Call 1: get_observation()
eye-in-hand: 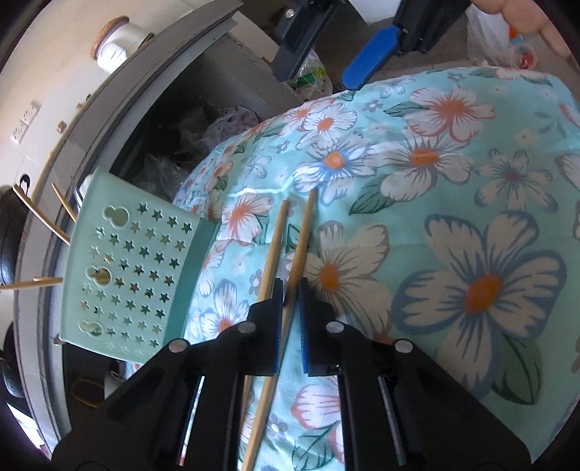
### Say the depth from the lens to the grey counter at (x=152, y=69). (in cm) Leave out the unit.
28.8

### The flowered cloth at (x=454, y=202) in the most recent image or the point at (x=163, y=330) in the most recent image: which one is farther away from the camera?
point at (x=163, y=330) in the most recent image

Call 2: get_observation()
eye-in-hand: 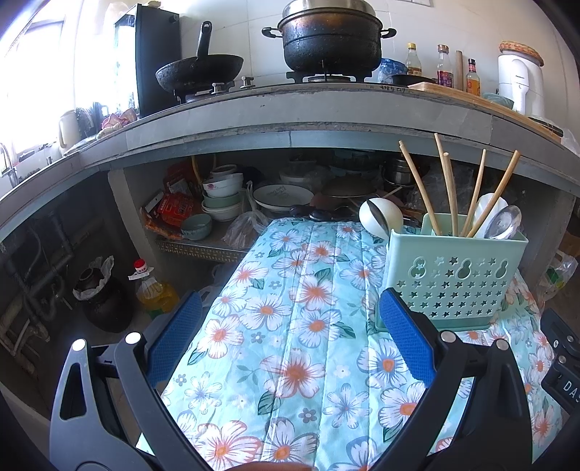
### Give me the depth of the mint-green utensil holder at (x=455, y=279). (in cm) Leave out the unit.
19.2

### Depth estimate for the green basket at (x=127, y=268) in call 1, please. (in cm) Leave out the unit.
16.2

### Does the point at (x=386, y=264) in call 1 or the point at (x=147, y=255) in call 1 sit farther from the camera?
point at (x=147, y=255) in call 1

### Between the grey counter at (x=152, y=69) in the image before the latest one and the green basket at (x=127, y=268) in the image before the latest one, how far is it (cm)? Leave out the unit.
39.6

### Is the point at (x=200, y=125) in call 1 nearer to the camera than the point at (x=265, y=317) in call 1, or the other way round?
point at (x=265, y=317) in call 1

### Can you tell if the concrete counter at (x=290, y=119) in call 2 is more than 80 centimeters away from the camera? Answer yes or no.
No

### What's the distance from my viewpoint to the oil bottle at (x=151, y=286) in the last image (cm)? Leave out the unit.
65.6

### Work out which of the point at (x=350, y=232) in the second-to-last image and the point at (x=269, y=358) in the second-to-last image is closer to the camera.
point at (x=269, y=358) in the second-to-last image

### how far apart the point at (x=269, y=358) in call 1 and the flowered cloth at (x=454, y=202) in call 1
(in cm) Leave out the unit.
10.3

